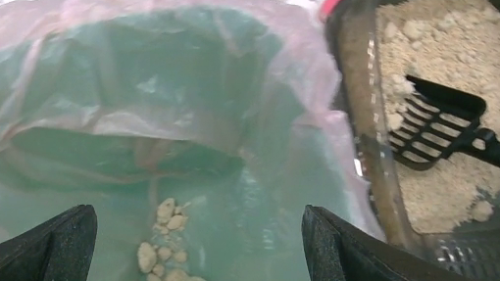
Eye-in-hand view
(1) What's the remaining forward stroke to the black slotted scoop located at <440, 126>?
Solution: 219 mm.
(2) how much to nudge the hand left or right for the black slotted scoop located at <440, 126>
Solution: Right by 253 mm.
